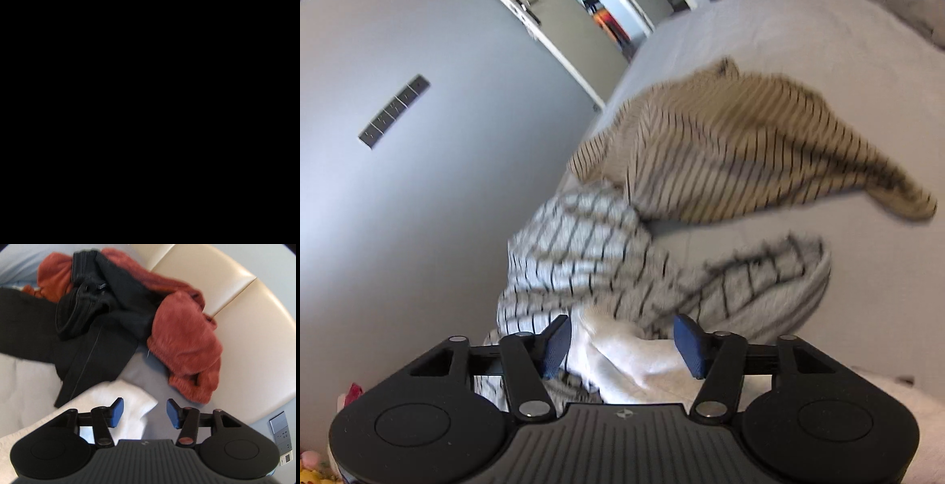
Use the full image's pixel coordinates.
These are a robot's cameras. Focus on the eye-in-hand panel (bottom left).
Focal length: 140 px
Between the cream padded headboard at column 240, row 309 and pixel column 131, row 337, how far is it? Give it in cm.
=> 42.8 cm
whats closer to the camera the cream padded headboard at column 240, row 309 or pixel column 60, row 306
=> Pixel column 60, row 306
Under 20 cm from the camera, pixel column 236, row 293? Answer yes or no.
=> No
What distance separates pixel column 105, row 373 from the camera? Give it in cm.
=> 26.4 cm
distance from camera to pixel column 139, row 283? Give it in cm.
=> 29.1 cm
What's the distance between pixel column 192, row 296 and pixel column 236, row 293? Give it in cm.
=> 27.7 cm
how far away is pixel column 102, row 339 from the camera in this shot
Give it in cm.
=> 26.3 cm
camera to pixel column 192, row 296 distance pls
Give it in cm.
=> 28.8 cm
